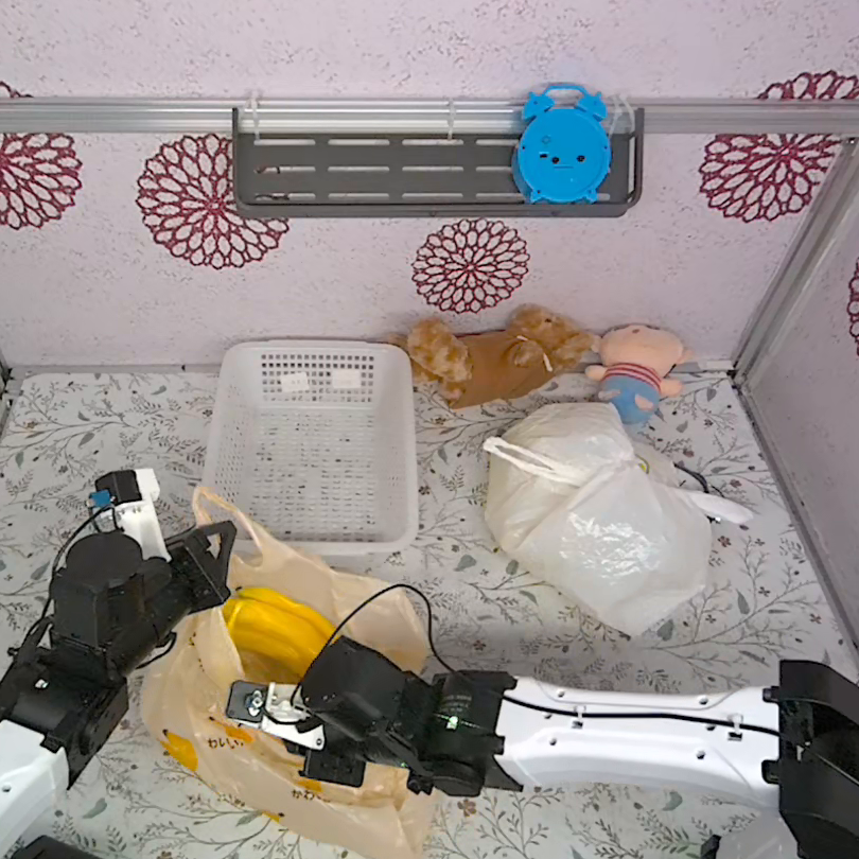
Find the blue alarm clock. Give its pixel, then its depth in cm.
(563, 141), 91.9 cm
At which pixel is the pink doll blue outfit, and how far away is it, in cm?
(637, 364), 115.6 cm
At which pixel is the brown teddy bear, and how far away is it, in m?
(466, 369), 1.106 m
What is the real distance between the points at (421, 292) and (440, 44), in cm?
36.1
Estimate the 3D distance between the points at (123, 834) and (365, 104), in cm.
85.5
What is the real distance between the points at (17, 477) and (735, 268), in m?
1.072
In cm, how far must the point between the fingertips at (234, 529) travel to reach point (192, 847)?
33.1
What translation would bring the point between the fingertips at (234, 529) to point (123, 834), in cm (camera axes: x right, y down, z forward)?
-11.8, 31.7, 2.6
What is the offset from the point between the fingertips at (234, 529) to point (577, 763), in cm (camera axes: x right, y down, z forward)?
26.2, 12.8, -26.0
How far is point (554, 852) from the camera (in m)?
0.807
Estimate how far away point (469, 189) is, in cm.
96.0
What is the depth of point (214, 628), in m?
0.763
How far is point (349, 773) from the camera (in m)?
0.703
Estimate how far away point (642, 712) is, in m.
0.502
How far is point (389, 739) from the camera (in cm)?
58.5
